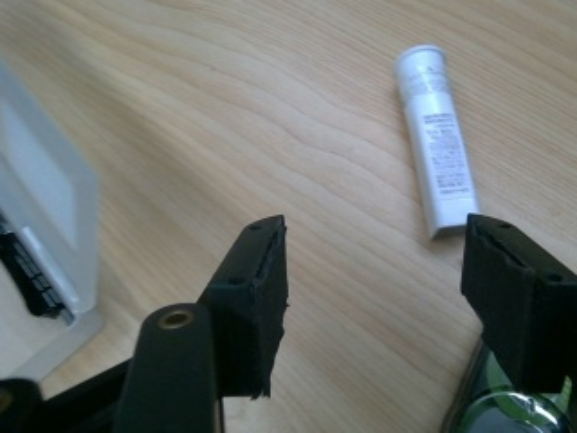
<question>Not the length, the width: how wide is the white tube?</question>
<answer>20 millimetres</answer>
